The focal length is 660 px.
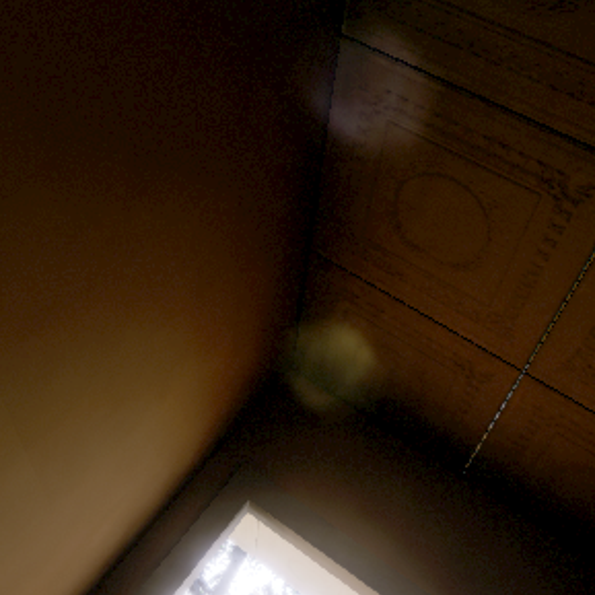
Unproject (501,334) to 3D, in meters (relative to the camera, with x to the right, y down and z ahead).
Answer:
(0.77, 0.13, 2.44)

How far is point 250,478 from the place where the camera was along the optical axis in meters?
3.10

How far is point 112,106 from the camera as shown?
1.37m

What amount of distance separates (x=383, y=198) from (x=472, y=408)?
3.44ft

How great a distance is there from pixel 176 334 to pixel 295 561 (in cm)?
373

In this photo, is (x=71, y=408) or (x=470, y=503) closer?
(x=71, y=408)

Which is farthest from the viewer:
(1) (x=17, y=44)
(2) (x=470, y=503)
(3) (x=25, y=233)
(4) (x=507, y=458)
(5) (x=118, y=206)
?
(2) (x=470, y=503)

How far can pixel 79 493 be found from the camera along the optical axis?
219 centimetres

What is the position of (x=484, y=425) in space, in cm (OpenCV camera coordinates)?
(82, 54, 284)

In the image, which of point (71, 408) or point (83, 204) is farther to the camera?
point (71, 408)

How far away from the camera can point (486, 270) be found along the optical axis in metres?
2.28

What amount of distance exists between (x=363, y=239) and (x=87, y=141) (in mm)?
1383

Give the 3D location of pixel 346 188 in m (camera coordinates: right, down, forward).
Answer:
(0.19, -0.42, 2.44)

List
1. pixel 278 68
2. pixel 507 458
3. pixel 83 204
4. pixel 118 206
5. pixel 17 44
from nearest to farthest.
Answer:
pixel 17 44, pixel 83 204, pixel 118 206, pixel 278 68, pixel 507 458

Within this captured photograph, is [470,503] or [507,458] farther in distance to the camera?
[470,503]

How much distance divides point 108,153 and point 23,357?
52cm

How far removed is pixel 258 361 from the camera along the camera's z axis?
300 cm

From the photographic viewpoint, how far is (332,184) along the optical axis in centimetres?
247

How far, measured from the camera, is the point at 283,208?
2.36m

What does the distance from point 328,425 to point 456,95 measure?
74.1 inches

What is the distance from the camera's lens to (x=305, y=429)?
10.8 feet

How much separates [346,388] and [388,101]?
1644mm

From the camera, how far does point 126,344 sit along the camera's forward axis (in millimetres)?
1947
